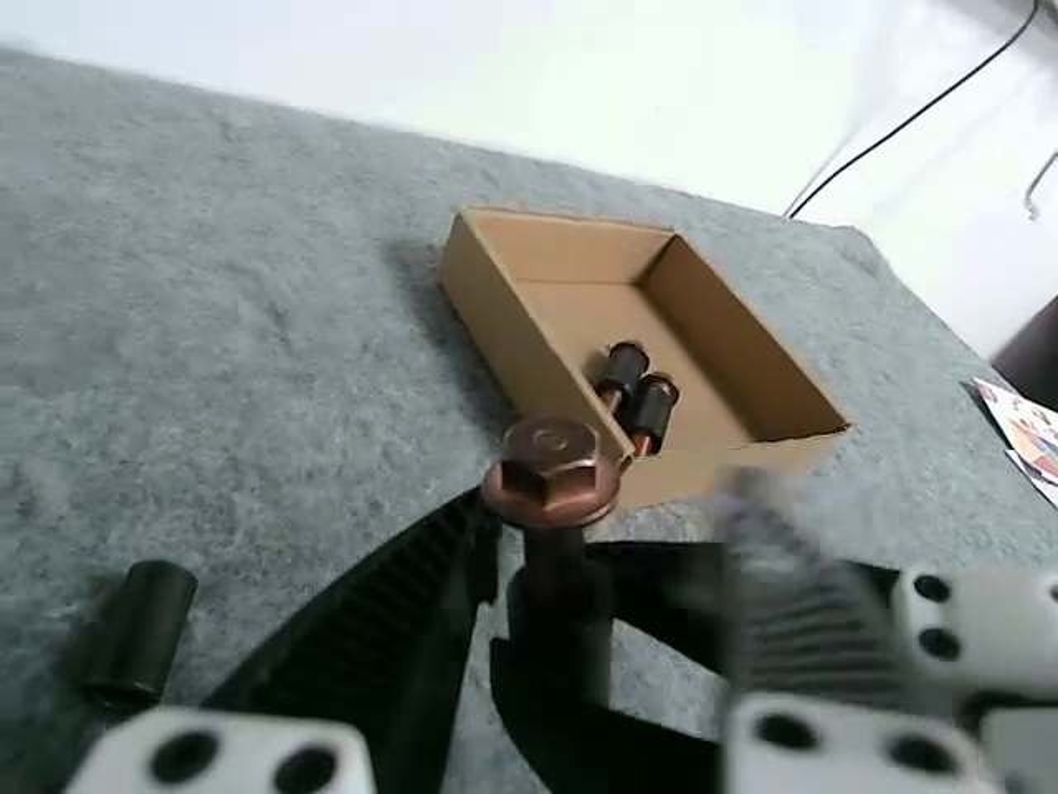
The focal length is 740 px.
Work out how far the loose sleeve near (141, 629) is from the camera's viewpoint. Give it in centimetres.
18

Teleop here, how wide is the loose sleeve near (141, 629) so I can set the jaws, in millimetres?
18

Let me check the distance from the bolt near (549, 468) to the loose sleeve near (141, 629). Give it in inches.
5

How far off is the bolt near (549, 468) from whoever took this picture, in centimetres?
10

